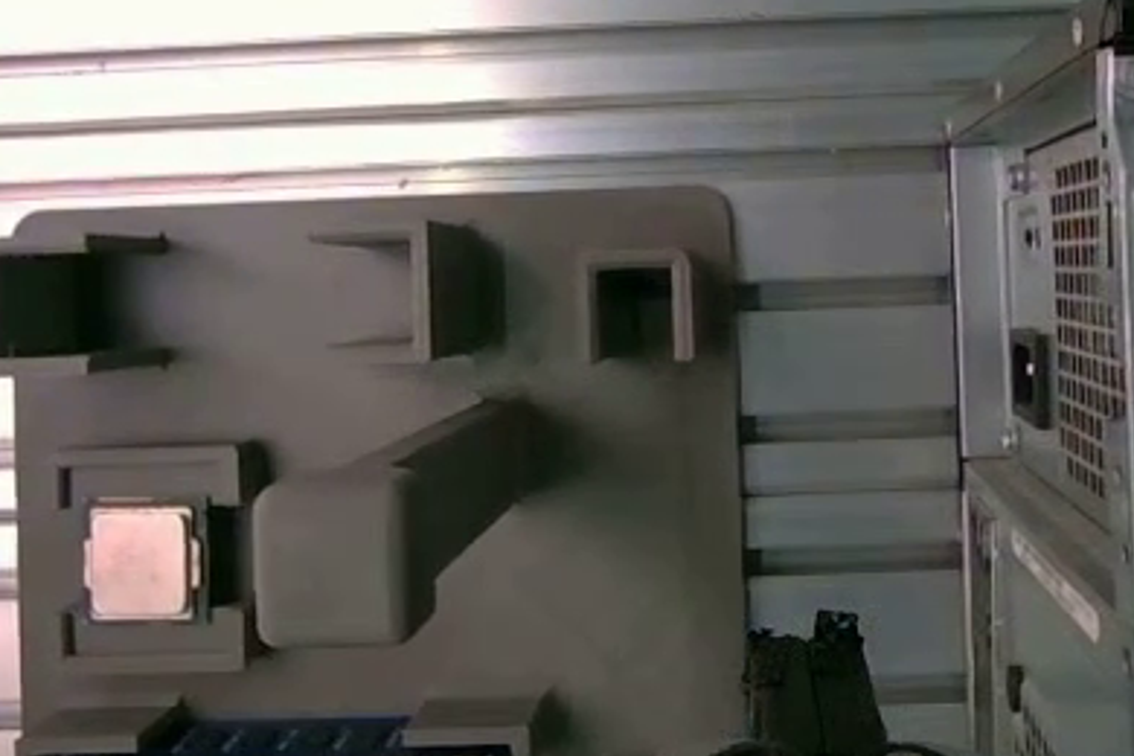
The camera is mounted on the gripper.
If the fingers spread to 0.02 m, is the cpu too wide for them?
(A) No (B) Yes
(B) Yes

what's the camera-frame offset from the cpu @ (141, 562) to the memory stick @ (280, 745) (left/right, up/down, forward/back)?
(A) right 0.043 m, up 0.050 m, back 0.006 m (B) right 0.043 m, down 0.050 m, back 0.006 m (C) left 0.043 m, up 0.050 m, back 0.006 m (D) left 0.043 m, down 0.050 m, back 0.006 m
(B) right 0.043 m, down 0.050 m, back 0.006 m

